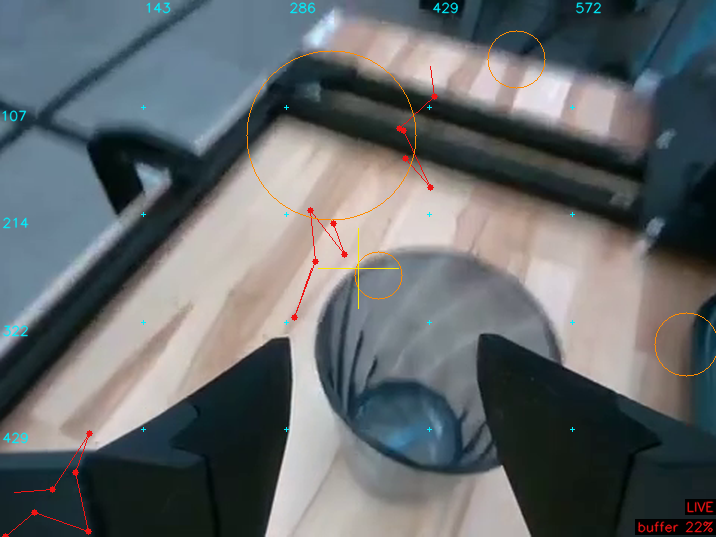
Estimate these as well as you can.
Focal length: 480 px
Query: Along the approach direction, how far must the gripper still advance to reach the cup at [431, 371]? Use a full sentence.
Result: The forward distance from the fingertips along the gripper's pointing direction to the cup at [431, 371] is 13.6 cm.
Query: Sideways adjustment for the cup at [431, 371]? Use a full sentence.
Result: The lateral shift required before the jaws line up with the cup at [431, 371] is 4.1 cm right.
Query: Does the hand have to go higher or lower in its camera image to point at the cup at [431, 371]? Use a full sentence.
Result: Seen from the hand camera, aiming at the cup at [431, 371] calls for a shift down.
